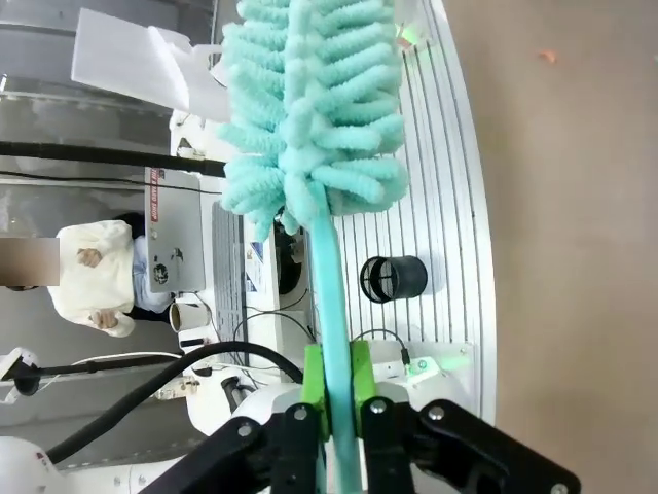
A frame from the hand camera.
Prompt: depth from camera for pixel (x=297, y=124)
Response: Roughly 11.4 centimeters.

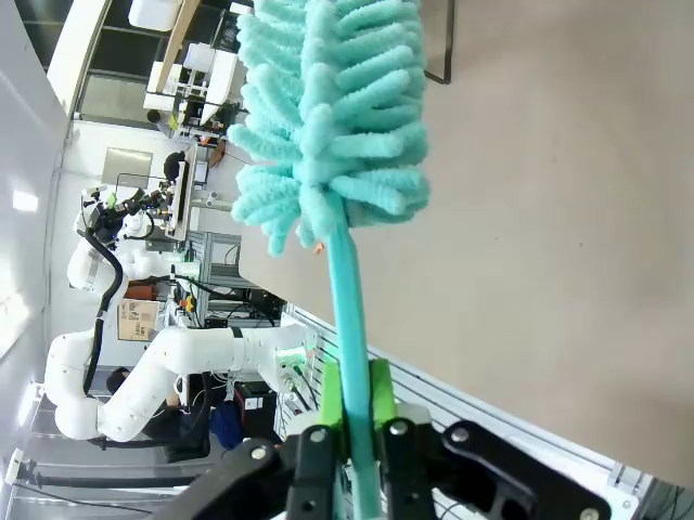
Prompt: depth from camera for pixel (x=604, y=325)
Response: Roughly 28.0 centimeters.

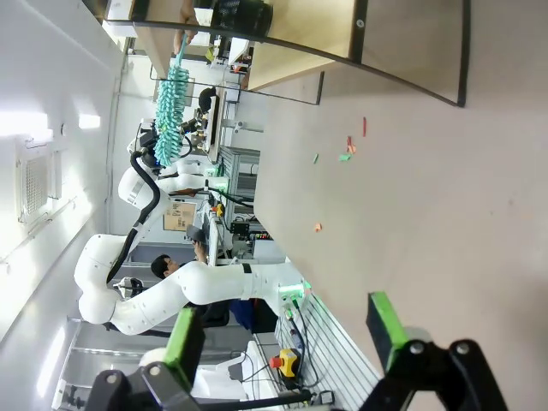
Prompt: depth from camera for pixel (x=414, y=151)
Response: Roughly 37.6 centimeters.

